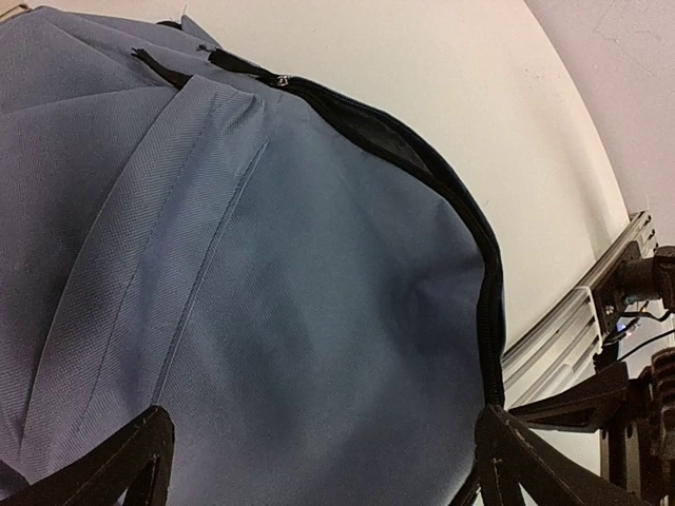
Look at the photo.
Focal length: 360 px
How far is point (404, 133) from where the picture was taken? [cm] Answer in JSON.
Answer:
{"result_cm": 22.7}
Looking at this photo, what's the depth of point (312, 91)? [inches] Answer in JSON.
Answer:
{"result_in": 8.4}
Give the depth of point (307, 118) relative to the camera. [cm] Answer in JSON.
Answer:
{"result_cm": 21.0}
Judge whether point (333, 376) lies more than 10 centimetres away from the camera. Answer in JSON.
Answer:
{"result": true}
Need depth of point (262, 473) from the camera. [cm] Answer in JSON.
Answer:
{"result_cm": 15.9}
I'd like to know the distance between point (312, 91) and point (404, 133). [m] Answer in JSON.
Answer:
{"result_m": 0.066}
